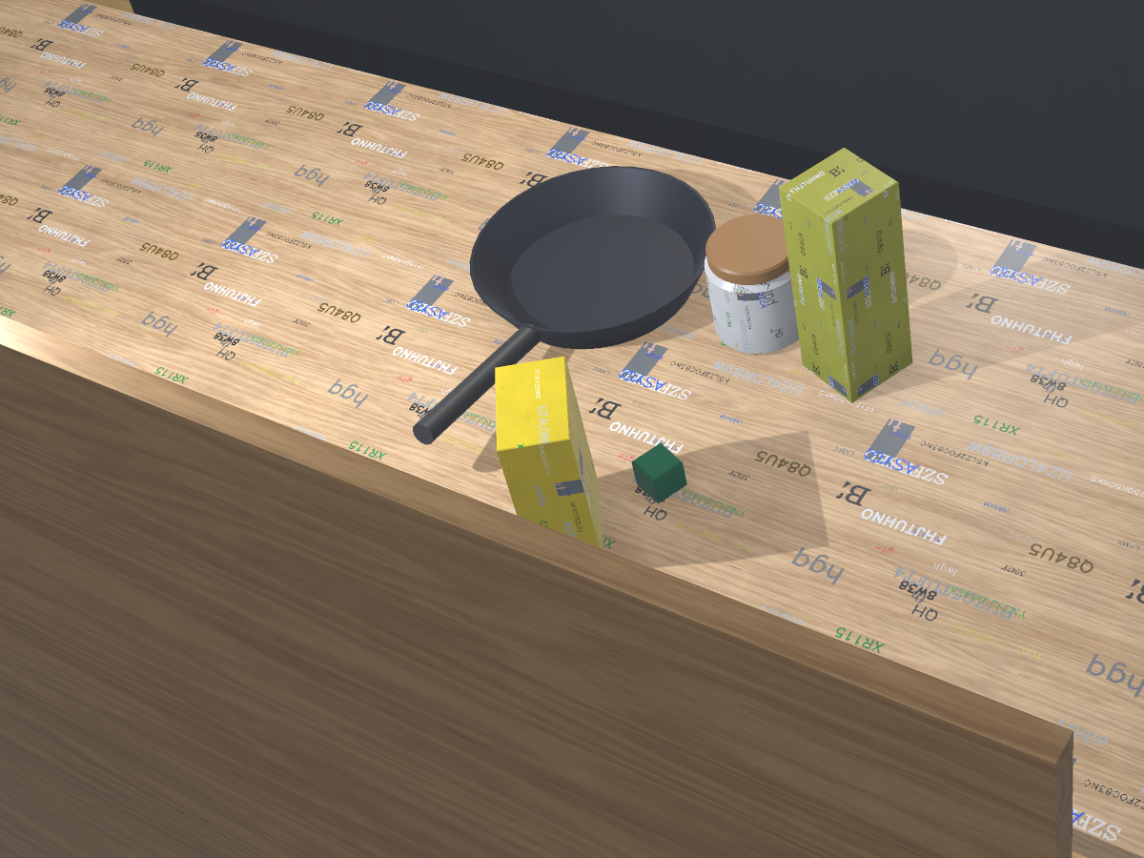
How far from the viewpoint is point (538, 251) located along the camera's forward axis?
6.077ft

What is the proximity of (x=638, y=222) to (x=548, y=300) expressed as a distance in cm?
13.3

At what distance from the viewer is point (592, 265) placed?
5.977ft

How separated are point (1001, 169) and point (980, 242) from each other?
31.6cm

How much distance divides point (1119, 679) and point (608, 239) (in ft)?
2.290

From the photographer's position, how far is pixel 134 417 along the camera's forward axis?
3.722 feet

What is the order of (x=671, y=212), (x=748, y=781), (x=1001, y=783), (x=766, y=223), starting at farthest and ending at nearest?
(x=671, y=212) → (x=766, y=223) → (x=748, y=781) → (x=1001, y=783)

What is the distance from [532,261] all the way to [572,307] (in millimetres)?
86

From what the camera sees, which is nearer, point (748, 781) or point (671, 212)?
point (748, 781)

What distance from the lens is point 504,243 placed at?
1.841 metres

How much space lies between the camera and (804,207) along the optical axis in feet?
4.962

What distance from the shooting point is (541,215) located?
186.4cm

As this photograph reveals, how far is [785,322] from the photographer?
65.72 inches

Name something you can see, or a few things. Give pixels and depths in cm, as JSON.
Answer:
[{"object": "pan", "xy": [582, 268], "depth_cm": 182.2}, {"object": "jar", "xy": [751, 284], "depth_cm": 163.5}]

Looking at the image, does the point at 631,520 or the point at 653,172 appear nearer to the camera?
the point at 631,520

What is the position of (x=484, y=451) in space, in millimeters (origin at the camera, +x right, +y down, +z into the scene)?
(-79, 20, 1678)

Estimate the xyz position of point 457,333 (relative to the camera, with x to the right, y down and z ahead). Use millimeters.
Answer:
(-111, -93, 1796)

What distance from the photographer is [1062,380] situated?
1.607 metres
